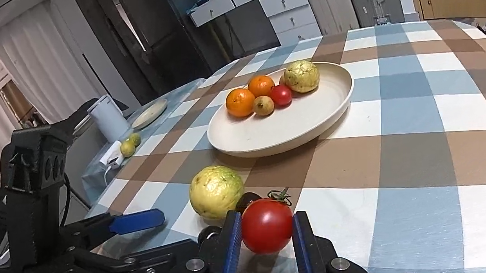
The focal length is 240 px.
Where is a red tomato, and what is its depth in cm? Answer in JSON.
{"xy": [266, 219], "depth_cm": 12.3}
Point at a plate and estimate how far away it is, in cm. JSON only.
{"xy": [157, 108], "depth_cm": 98.7}
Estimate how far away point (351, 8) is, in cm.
139.4
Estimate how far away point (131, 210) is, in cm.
30.6
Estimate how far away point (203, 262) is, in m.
0.08
